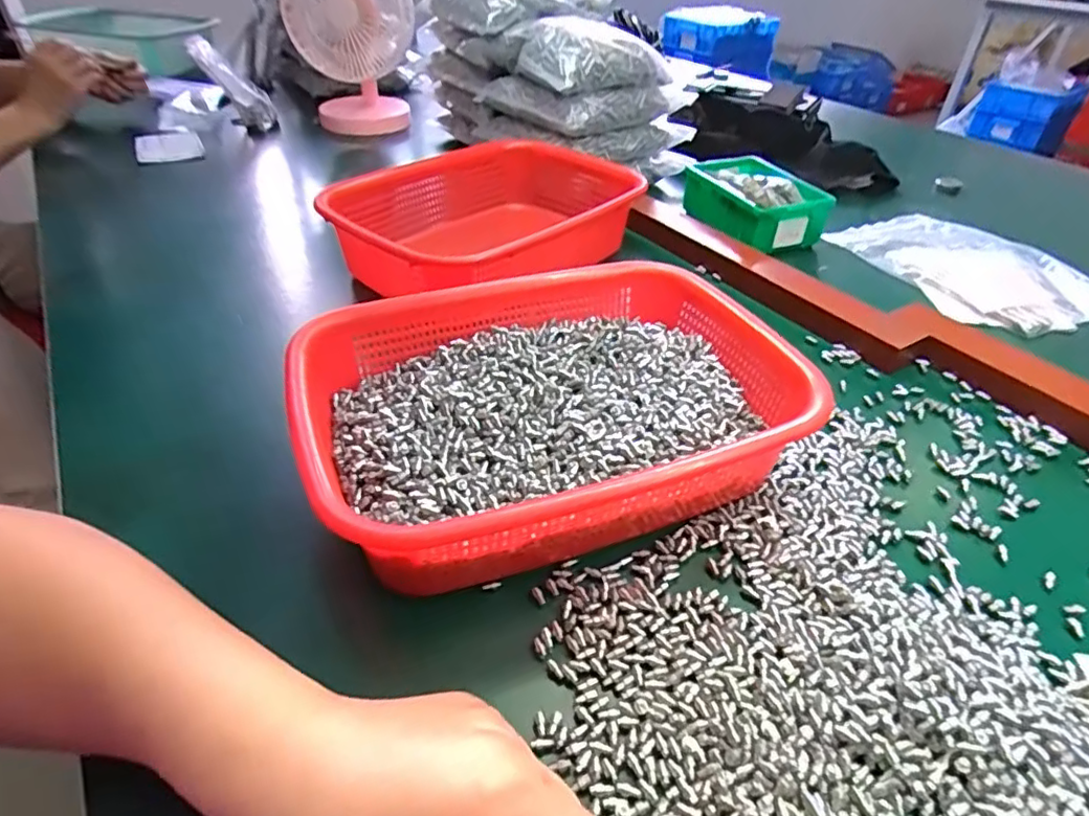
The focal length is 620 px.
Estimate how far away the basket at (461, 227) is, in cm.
60.9
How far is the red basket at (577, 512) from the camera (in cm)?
38.4
